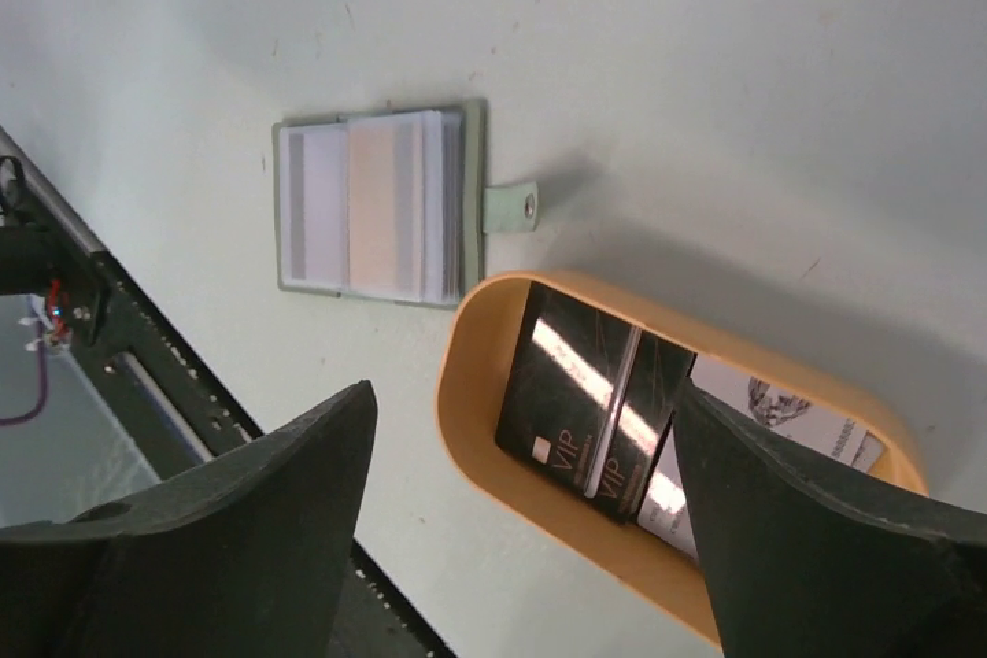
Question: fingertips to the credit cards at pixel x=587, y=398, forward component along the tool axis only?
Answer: 2.3 inches

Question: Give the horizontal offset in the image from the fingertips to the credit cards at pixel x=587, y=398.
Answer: 1.1 inches to the right

